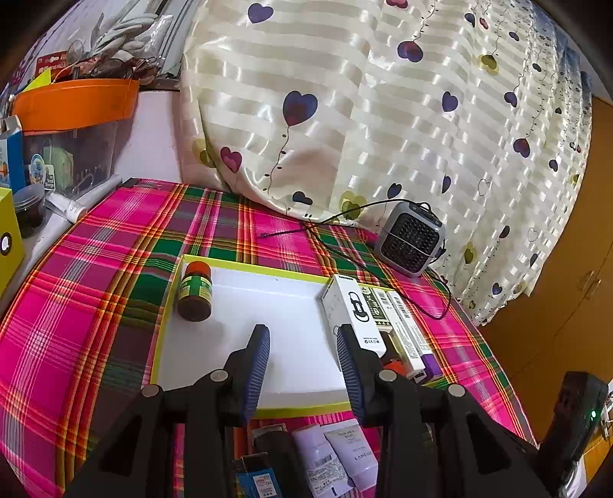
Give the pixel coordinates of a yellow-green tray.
(291,413)
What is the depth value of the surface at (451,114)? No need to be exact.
approximately 37 centimeters
